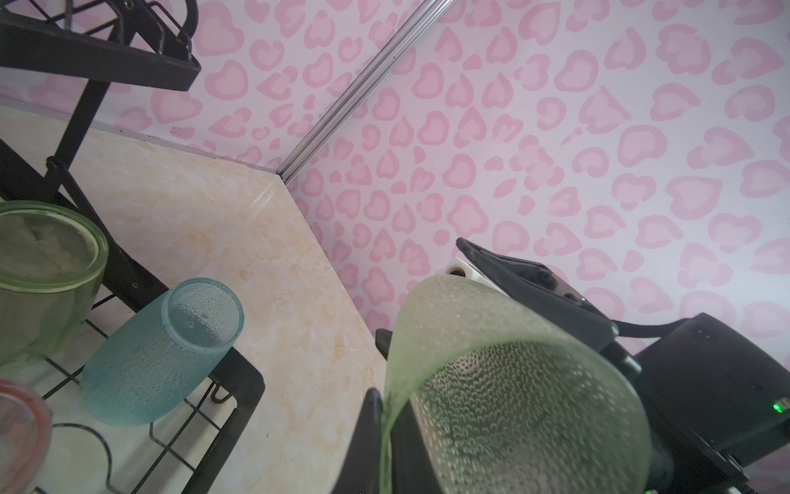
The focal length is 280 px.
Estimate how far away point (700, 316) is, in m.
0.173
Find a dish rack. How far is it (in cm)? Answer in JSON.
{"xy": [80, 54], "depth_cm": 11.8}
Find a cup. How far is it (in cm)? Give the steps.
Position in the image: (157, 357)
Endpoints: (131, 318), (193, 388)
Span in the image = sqrt((193 - 131)^2 + (388 - 318)^2) = 94 px
Actual span: about 6.7 cm
Distance = focal length * actual span / span in the image = 280 * 6.7 / 94 = 20.0 cm
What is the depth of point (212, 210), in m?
0.462
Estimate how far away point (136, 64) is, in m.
0.141
